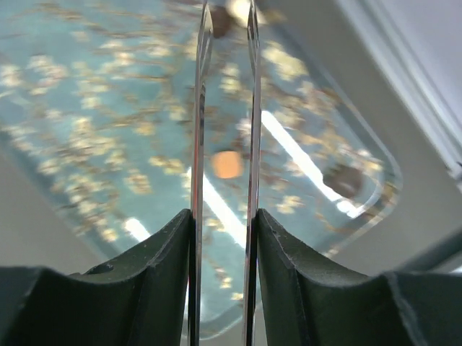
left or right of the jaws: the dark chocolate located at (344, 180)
It's right for the dark chocolate located at (344, 180).
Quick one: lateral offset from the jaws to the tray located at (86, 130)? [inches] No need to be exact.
For the tray located at (86, 130): 6 inches left.
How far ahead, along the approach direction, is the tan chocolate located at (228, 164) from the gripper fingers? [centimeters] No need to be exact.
The tan chocolate located at (228, 164): 11 centimeters.
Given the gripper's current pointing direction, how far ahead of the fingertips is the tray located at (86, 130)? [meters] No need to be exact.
Still 0.15 meters.
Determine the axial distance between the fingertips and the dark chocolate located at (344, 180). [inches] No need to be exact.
Around 4 inches to go.
